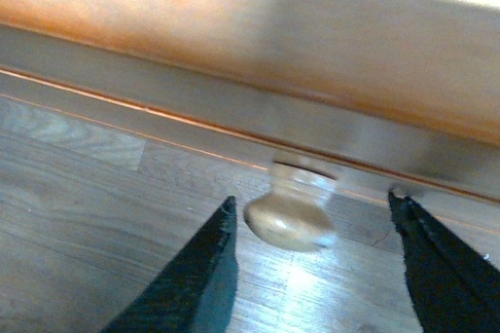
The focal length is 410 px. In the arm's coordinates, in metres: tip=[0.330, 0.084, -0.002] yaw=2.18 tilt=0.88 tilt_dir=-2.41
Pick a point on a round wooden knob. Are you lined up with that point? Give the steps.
Round wooden knob: pixel (290, 218)
Going straight down, the gripper lands at: (311, 207)
Offset right in the picture ~ -0.006 m
Offset up in the picture ~ -0.003 m
Picture right, in the arm's axes = (cos(yaw), sin(yaw)) = (cos(2.18), sin(2.18)) = (-0.572, 0.820)
Picture up, in the arm's axes = (-sin(yaw), cos(yaw)) = (-0.820, -0.572)
Move = offset right * picture right + offset up * picture up = -0.006 * (-0.572, 0.820) + (-0.003) * (-0.820, -0.572) = (0.006, -0.003) m
Goal = tip + move = (0.330, 0.084) + (0.006, -0.003) = (0.336, 0.081) m
Length of the move = sqrt(0.006**2 + (-0.003)**2) = 0.007 m
Lined up (within 0.02 m)? 0.007 < 0.02, so yes
